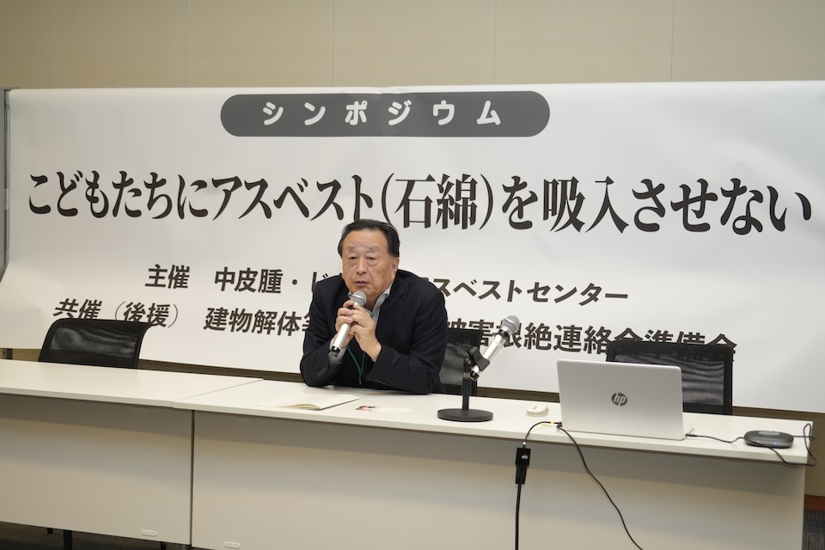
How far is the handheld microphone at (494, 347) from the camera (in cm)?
329.7
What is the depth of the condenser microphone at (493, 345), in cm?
329.7
